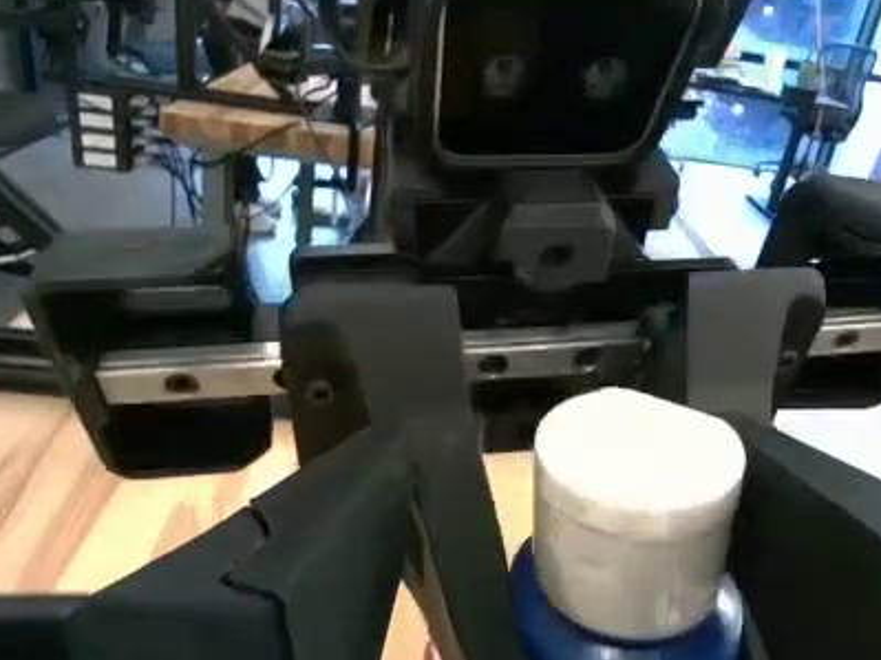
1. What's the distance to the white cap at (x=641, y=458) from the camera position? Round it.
0.09 metres
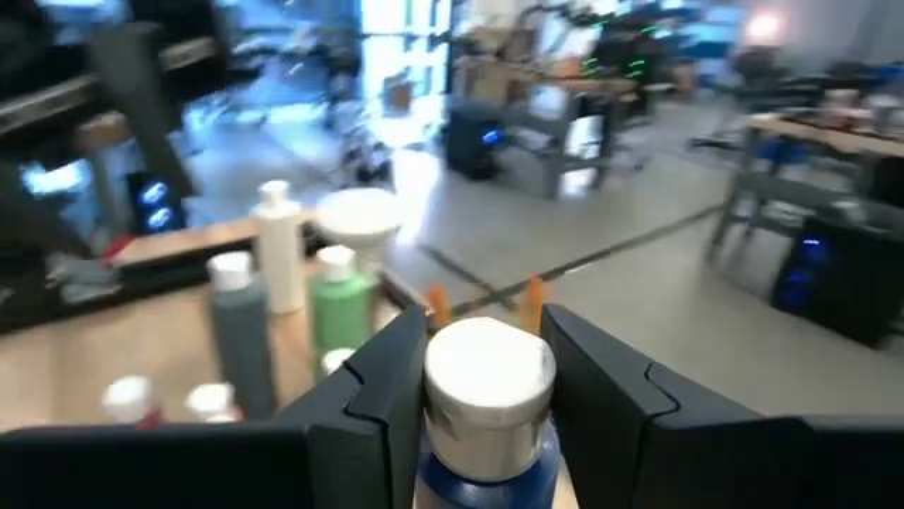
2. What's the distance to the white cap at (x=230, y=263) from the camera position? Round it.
0.37 metres
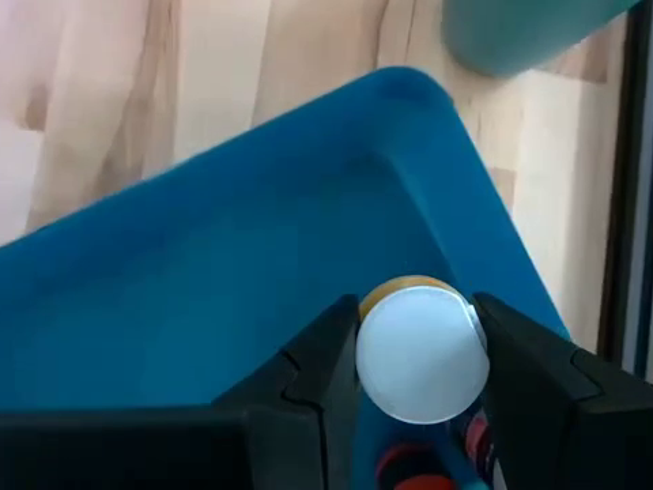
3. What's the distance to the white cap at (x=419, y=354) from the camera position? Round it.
0.09 metres
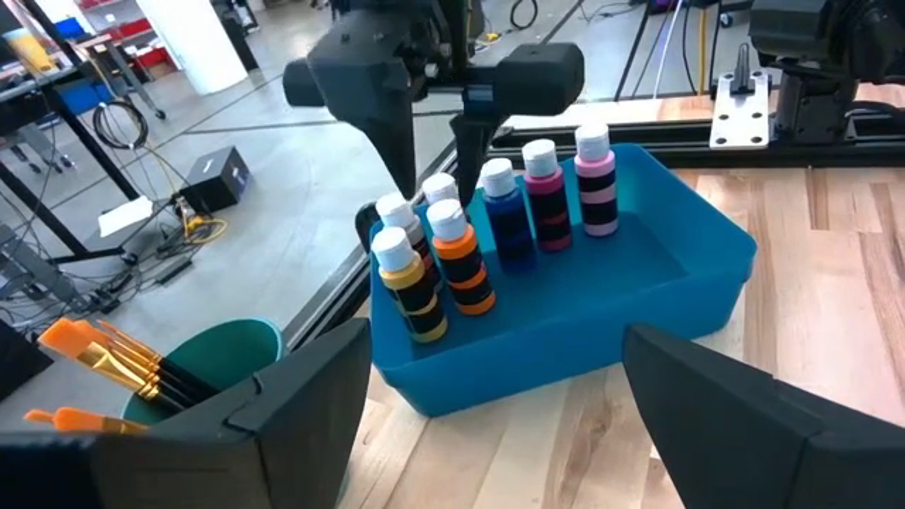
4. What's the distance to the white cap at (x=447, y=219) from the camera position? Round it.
0.33 metres
